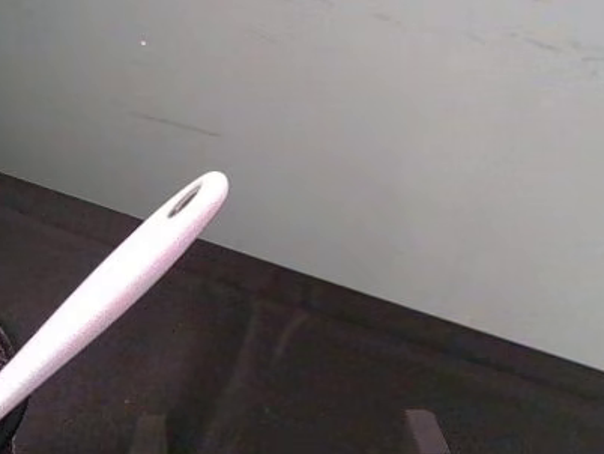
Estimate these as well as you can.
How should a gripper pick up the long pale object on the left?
Close the jaws across its narrow width, keeping clear of the rounded tip so it doesn't slip out.
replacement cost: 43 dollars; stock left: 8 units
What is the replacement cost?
The replacement cost is 43 dollars.
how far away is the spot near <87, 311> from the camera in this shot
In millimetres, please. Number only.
137
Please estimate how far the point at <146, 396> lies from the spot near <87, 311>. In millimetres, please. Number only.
176
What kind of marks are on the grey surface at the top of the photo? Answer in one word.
Scuffs
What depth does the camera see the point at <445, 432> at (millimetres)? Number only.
320
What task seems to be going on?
Reaching for a pale handle
